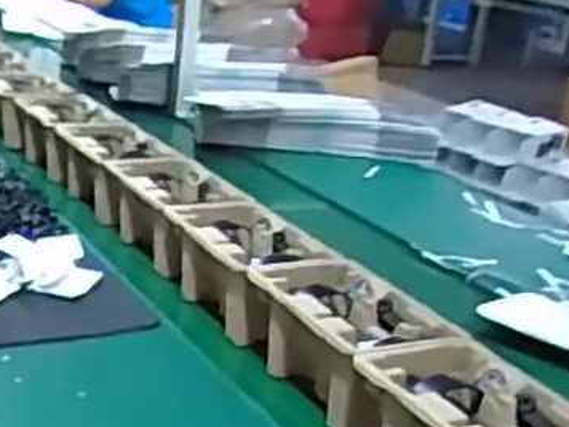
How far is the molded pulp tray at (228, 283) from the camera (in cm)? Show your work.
Edge pixels: (167, 212), (331, 255)
Actual span ≈ 22.1 cm
Apparent span = √((331 − 167)² + (255 − 212)²) = 170 px
Focal length ≈ 1000 px
Depth = focal length × actual span / apparent span = 1000 × 22.1 / 170 = 130.0 cm
